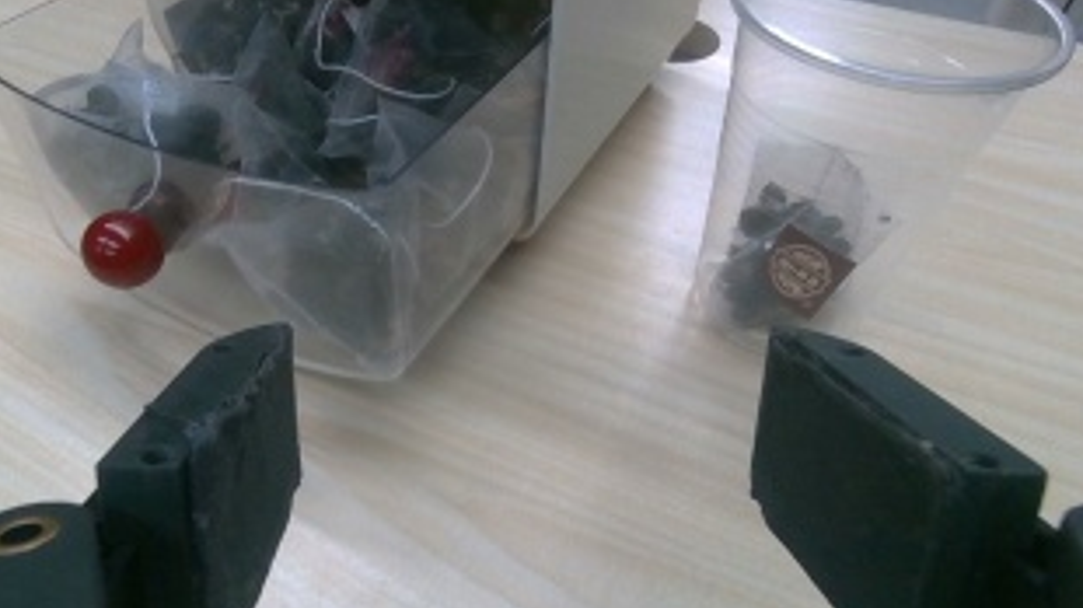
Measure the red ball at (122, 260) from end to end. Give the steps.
Physical size ≈ 1.7 cm
Edge pixels: (122, 211), (122, 288)
Apparent size = 288 - 211 = 77 px
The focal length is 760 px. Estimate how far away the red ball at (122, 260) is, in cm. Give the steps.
Distance = focal length · physical size / apparent size = 760 · 1.7 / 77 = 16.8 cm
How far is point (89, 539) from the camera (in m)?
0.063
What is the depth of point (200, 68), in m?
0.226
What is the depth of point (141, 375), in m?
0.217
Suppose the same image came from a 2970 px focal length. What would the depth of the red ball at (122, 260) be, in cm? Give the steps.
Distance = focal length · physical size / apparent size = 2970 · 1.7 / 77 = 65.6 cm
